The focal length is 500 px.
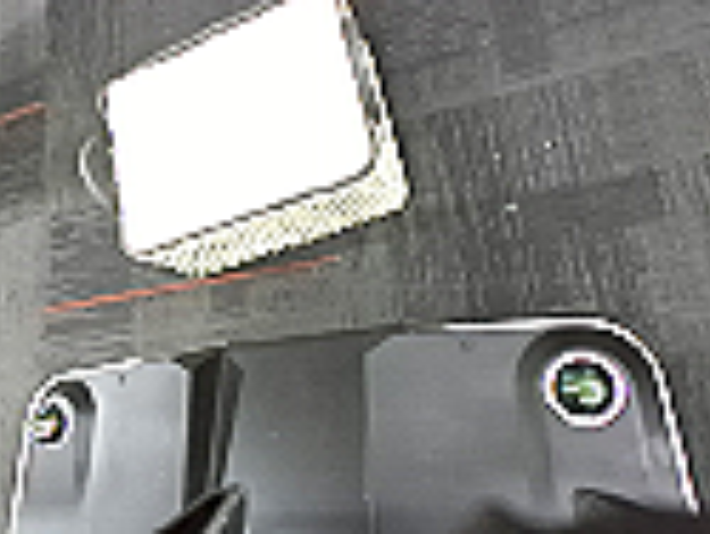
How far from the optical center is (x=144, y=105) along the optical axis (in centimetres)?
71.1

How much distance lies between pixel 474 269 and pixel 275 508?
0.402 metres

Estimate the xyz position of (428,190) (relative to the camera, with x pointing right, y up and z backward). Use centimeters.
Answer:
(10.8, 11.3, -73.6)

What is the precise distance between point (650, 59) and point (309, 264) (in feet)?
1.776

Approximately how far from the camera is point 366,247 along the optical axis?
752mm

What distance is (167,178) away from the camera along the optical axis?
26.51 inches

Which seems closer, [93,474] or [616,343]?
[616,343]

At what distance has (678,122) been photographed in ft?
2.104

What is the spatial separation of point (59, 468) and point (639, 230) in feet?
2.416

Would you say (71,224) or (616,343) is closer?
(616,343)

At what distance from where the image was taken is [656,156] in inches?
25.37

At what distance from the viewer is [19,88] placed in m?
1.066

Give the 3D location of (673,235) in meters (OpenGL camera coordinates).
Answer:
(0.389, 0.038, -0.624)

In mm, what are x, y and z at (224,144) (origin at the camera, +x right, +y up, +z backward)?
(-173, 162, -652)

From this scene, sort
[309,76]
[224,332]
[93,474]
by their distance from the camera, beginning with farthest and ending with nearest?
[224,332], [309,76], [93,474]

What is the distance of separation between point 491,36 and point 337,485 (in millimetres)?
650

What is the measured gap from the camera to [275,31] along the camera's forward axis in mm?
660

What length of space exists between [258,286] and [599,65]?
585 millimetres

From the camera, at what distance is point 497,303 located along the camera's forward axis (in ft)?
2.229

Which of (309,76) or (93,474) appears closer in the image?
(93,474)

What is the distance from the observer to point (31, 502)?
1.730 ft

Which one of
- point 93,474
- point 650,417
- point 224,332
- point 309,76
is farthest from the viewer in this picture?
point 224,332

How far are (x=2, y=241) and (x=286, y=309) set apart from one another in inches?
26.94
